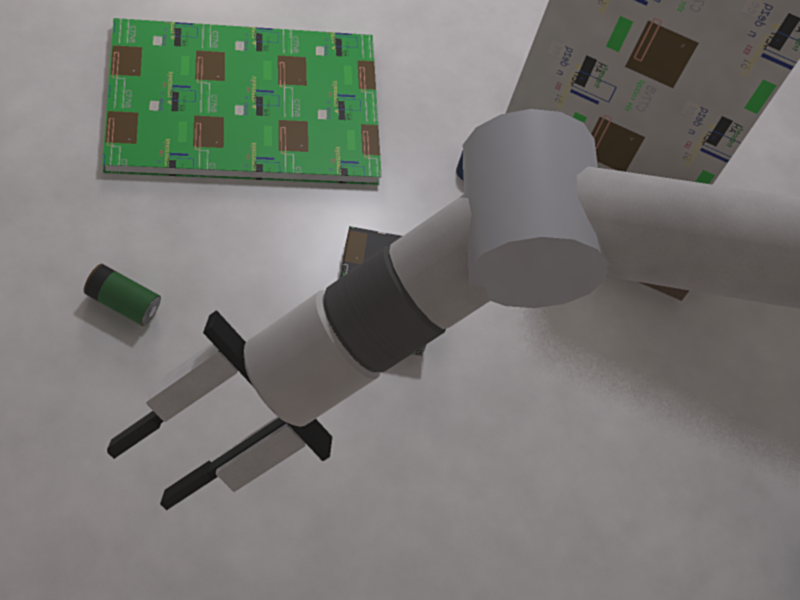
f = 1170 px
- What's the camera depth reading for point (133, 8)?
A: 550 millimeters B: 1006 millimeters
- B: 1006 millimeters
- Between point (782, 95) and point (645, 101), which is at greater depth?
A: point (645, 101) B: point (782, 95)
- B: point (782, 95)
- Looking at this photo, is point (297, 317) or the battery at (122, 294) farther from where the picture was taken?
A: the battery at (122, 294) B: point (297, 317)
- A: the battery at (122, 294)
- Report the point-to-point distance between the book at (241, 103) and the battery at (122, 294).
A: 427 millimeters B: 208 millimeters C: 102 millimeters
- B: 208 millimeters
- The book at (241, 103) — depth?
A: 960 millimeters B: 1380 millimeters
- A: 960 millimeters
